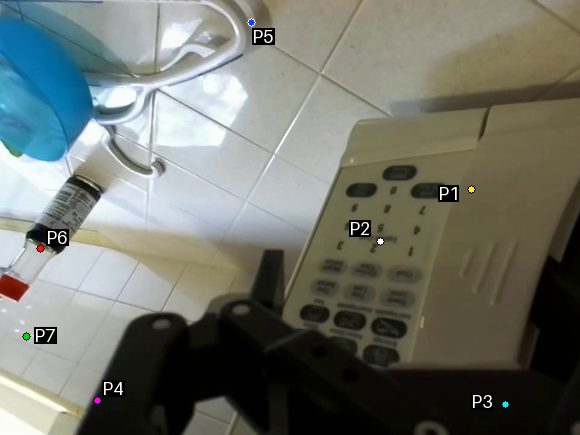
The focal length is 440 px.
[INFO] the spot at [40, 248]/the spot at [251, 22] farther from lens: spot at [40, 248]
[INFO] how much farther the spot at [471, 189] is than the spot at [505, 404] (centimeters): 9.5
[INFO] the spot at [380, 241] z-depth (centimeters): 20.8
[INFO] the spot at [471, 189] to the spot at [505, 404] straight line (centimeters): 11.2
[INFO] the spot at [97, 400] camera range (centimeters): 8.6
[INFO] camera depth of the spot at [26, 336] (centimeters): 81.8
